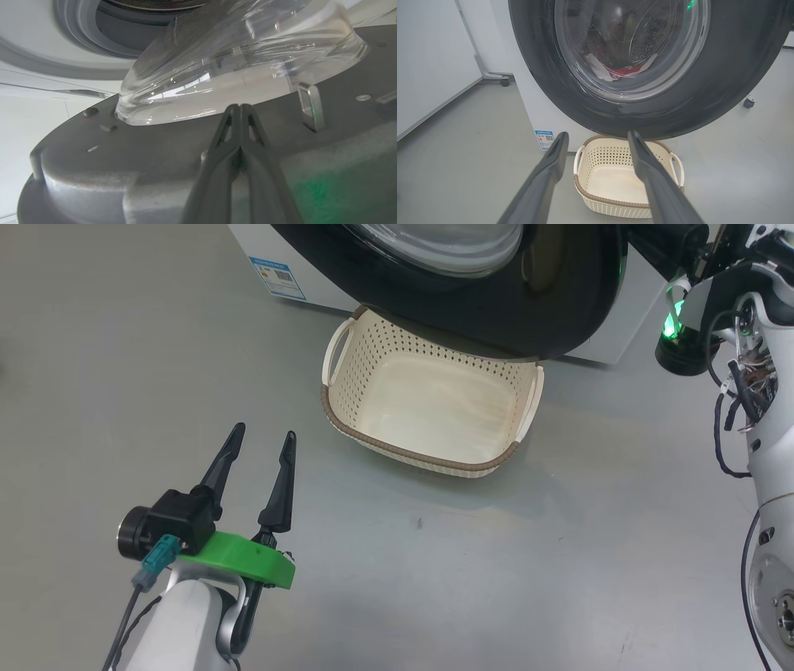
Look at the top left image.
Question: Depth ordering question: the spot at <50, 69> in front of the spot at <64, 30> relative to the camera? (Y/N)
Answer: N.

Question: Depth ordering question: the spot at <130, 159> in front of the spot at <134, 50> relative to the camera? (Y/N)
Answer: Y.

Question: Depth ordering question: the spot at <73, 46> in front of the spot at <57, 219> relative to the camera? (Y/N)
Answer: N.

Question: How distant is the spot at <57, 219> from the spot at <64, 30>, in inches? A rough figure will do. Just the number.
Answer: 6

Question: Tell me how far into the scene the spot at <73, 220> sits, measured from the camera. Answer in inches. A rough figure will do. Just the number.
Answer: 6

Question: Measure how far the spot at <134, 50> and the spot at <130, 159> are from each other. Answer in inches. A rough figure will do. Just the number.
Answer: 7

